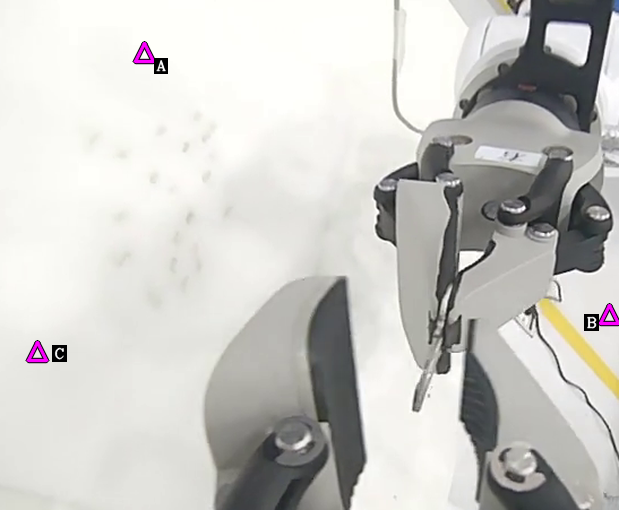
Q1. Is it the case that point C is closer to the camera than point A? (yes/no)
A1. yes

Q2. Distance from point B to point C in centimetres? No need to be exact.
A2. 229

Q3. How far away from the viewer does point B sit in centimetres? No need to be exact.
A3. 207

